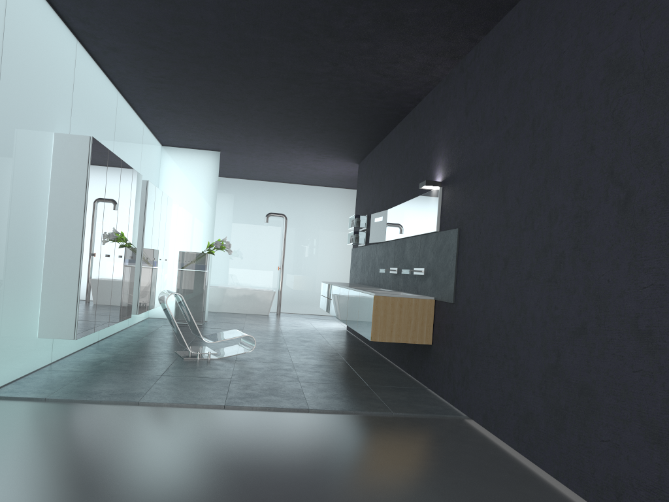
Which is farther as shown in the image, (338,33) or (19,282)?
(338,33)

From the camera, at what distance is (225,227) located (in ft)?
54.5

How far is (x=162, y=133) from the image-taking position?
1152 centimetres

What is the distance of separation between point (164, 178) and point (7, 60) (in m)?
7.72

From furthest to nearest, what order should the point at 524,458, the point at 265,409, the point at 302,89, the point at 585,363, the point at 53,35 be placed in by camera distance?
1. the point at 302,89
2. the point at 53,35
3. the point at 265,409
4. the point at 524,458
5. the point at 585,363

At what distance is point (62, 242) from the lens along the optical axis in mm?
6244

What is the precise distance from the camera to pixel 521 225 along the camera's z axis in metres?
4.73

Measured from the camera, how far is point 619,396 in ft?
10.9

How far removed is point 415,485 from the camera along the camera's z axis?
12.1 feet

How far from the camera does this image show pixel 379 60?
265 inches

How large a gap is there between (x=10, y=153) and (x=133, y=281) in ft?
12.9

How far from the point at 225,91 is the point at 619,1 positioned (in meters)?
5.89

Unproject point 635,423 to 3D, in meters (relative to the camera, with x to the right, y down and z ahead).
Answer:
(1.64, 0.87, 3.16)

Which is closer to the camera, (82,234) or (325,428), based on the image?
(325,428)

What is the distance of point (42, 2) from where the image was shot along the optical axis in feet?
18.6

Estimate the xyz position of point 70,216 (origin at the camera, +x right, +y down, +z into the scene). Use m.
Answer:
(-2.85, -0.51, 6.26)

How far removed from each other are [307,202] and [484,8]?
39.0ft

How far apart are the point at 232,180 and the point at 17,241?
37.3ft

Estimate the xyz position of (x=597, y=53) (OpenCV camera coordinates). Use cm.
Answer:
(173, -138, 380)

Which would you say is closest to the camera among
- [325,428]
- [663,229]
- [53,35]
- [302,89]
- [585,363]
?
[663,229]

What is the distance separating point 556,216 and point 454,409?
252 centimetres

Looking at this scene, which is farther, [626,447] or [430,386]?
[430,386]

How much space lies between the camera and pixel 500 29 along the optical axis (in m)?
5.49
